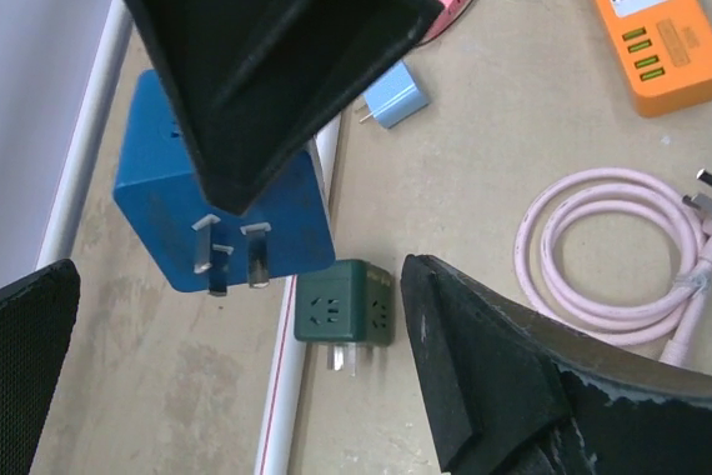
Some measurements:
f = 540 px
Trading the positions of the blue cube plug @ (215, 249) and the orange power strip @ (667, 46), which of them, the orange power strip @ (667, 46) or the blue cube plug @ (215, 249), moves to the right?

the blue cube plug

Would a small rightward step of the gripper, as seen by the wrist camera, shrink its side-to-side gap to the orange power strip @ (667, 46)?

yes

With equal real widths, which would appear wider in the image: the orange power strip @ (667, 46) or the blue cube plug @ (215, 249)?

the blue cube plug

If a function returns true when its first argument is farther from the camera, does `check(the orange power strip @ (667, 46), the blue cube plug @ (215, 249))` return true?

yes

